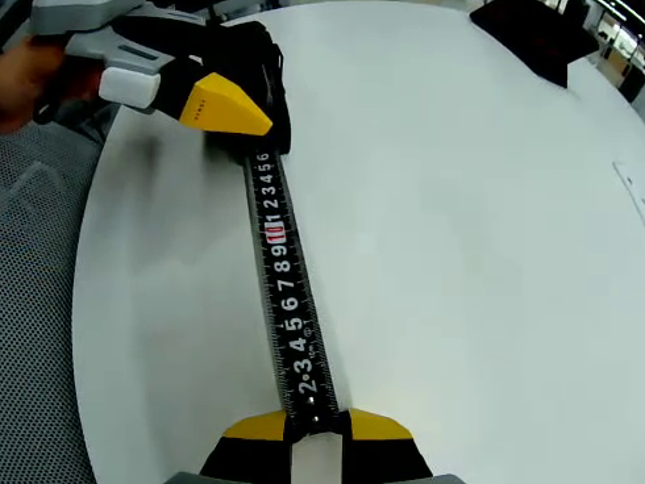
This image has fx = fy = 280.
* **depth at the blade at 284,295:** 12.2 centimeters
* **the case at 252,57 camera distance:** 14.7 centimeters
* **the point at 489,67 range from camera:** 24.7 centimeters
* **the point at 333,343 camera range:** 13.4 centimeters
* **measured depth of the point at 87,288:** 15.7 centimeters
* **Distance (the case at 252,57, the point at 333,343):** 18.0 centimeters
